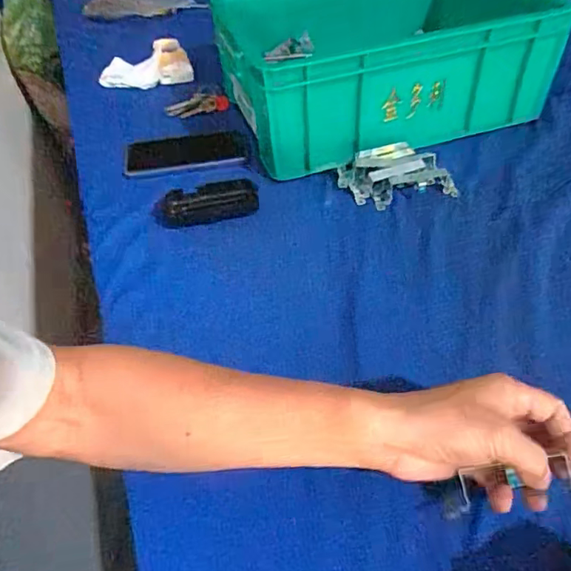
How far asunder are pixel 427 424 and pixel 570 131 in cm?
54.9

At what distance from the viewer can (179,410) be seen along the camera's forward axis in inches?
13.33

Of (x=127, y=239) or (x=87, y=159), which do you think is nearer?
(x=127, y=239)

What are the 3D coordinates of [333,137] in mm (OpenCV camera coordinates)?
(63, -188, 662)

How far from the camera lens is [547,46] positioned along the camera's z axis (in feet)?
2.10

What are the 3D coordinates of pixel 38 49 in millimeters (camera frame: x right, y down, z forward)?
(-644, -610, 1396)

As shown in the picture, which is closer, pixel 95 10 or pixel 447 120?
pixel 447 120

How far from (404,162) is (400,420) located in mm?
390

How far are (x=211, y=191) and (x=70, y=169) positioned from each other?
1.00 m

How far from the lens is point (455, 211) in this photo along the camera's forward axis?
614mm

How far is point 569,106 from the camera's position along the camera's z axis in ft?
2.29

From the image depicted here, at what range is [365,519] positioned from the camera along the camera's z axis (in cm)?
37.7

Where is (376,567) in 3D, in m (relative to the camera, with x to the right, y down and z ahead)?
(0.068, 0.211, 0.358)

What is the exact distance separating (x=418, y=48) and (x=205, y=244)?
1.083ft

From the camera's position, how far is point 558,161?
0.65m

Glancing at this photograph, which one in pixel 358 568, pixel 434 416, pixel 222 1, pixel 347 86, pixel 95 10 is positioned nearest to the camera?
pixel 434 416

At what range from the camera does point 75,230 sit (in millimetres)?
1485

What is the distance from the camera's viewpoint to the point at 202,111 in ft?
2.63

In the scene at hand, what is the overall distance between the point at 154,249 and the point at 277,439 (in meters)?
0.35

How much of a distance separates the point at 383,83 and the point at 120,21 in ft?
2.25

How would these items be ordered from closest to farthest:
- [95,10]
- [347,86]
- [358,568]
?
[358,568]
[347,86]
[95,10]

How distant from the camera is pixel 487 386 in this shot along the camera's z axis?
32.3 centimetres

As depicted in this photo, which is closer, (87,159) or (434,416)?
(434,416)
